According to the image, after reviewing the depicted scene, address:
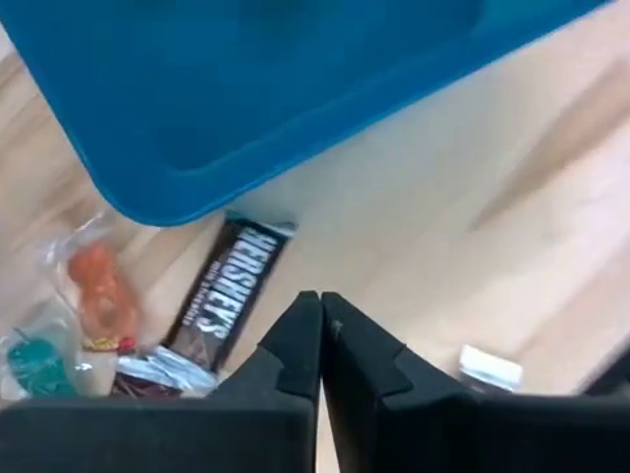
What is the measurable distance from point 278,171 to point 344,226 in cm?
7.7

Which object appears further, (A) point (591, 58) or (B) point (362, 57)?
(A) point (591, 58)

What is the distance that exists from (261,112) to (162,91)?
1.64 inches

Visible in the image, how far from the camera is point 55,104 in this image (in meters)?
0.103

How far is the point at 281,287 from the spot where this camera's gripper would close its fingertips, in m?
0.090

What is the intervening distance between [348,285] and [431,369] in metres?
0.139

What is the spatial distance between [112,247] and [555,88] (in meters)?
0.222

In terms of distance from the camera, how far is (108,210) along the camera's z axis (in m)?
0.173

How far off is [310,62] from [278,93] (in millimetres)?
19

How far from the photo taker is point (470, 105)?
8.10 inches

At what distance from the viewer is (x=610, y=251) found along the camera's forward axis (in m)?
0.243

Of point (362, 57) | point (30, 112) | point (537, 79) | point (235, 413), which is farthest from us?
point (537, 79)

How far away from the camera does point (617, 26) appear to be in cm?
21.8

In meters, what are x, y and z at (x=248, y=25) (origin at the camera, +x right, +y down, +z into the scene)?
(-0.028, -0.087, 0.174)

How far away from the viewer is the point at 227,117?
0.583 feet

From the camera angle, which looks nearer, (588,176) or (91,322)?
(91,322)

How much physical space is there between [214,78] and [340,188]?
73mm

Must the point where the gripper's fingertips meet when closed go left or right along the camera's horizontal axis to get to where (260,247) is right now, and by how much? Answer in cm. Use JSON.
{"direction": "left", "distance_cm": 2.7}

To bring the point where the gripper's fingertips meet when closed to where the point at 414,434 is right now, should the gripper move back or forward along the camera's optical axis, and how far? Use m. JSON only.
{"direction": "back", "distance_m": 0.059}

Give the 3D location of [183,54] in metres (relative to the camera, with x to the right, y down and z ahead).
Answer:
(-0.054, -0.074, 0.169)

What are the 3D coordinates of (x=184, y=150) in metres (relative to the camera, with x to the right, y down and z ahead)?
(-0.055, -0.036, 0.175)

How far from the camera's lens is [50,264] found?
0.171m

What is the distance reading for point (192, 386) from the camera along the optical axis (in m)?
0.195

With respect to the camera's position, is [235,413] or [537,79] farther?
[537,79]

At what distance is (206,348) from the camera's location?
0.194 metres

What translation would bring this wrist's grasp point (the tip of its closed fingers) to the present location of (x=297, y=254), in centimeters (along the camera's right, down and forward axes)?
(-1.0, -1.2, 8.8)

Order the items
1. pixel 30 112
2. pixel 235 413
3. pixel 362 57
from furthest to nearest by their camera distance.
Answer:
pixel 362 57 → pixel 30 112 → pixel 235 413
